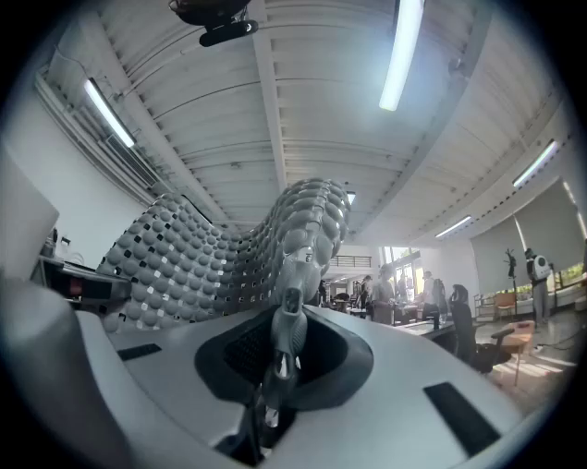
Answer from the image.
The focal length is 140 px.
Pixel (x=385, y=166) sits 1.5 meters from the camera.
The camera sees pixel (x=357, y=133) at a depth of 1.2 meters.
Pixel (x=357, y=254) sits 3.2 meters from the camera.
